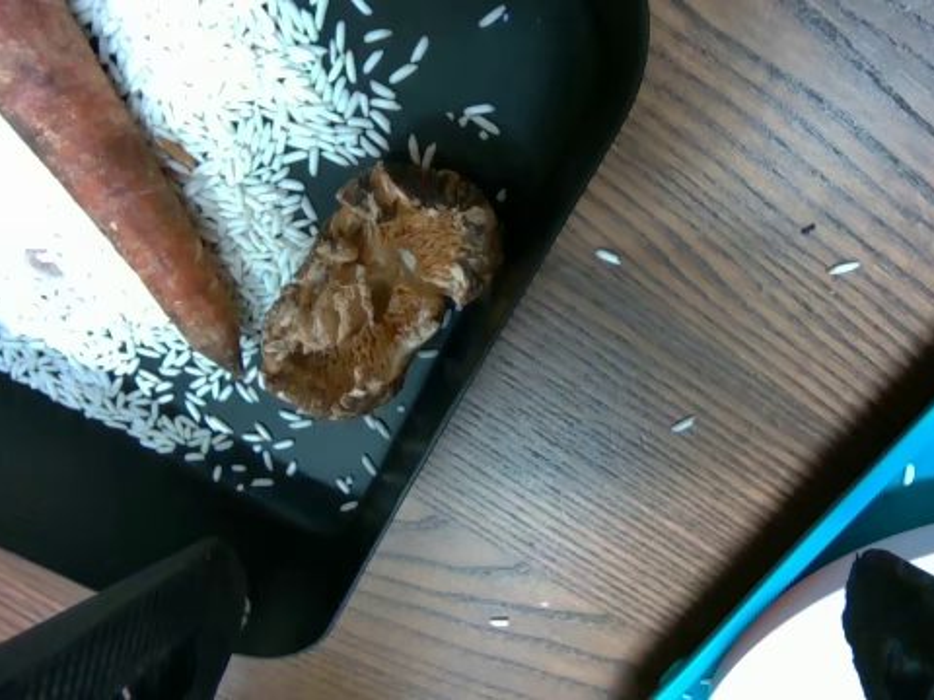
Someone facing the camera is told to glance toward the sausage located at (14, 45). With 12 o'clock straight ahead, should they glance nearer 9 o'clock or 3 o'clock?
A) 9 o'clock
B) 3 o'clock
B
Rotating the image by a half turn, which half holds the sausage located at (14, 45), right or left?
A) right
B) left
A
